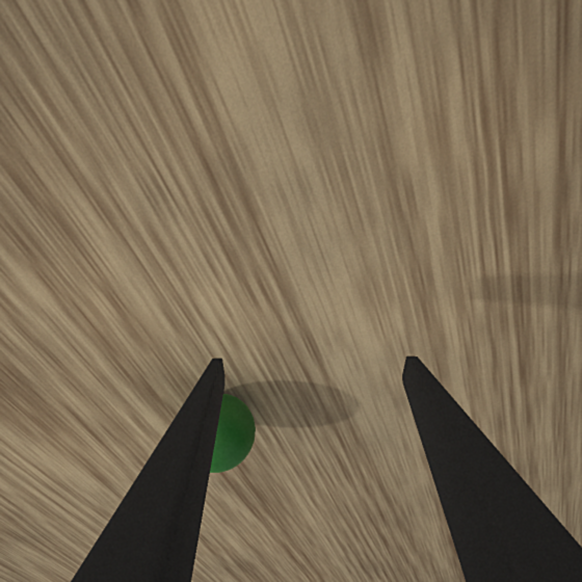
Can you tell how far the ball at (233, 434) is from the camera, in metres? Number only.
0.155
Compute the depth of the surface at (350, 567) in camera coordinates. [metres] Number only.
0.283
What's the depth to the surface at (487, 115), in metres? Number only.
0.116
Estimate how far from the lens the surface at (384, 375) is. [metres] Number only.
0.175
